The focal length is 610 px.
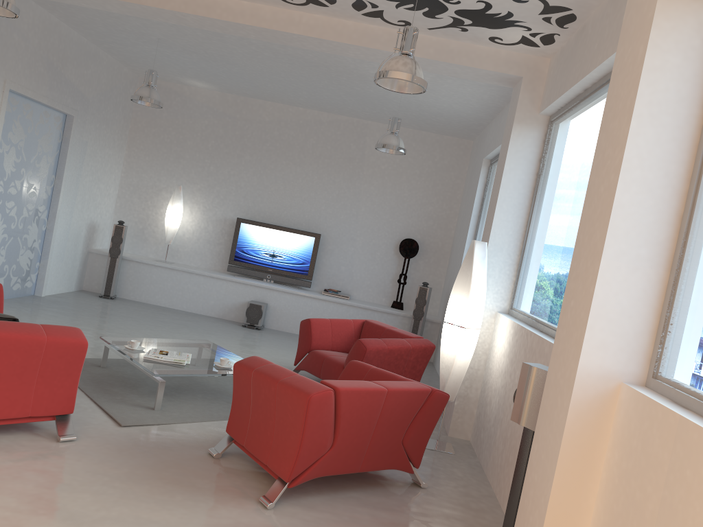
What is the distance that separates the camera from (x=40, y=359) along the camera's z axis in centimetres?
367

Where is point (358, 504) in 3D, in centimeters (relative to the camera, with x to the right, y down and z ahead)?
(4, 148, 373)

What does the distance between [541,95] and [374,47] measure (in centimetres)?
155

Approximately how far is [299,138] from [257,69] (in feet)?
6.62

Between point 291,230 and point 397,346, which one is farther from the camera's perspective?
point 291,230

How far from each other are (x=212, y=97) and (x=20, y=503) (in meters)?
7.91

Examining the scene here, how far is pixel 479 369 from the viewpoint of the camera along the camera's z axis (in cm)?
551

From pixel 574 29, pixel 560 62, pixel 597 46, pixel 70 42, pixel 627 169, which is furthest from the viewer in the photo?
pixel 70 42

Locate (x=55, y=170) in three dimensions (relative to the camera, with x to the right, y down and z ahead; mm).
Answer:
(-3962, -1244, 8143)

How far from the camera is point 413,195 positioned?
9755mm

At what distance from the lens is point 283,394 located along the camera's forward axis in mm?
3561

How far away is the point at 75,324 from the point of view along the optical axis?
6.98 meters

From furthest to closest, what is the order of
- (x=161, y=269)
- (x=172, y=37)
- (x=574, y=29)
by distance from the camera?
(x=161, y=269)
(x=172, y=37)
(x=574, y=29)

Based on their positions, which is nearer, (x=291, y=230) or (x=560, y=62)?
(x=560, y=62)

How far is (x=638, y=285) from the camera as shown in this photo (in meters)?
2.68

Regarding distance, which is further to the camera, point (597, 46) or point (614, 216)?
point (597, 46)

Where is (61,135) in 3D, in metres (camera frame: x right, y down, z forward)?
(-3.87, -1.71, 8.12)

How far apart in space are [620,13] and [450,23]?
163 cm

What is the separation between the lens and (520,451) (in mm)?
3284

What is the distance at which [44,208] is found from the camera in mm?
8064

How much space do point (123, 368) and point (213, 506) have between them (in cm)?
262

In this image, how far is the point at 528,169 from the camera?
5.44m

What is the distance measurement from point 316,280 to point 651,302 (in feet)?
24.4
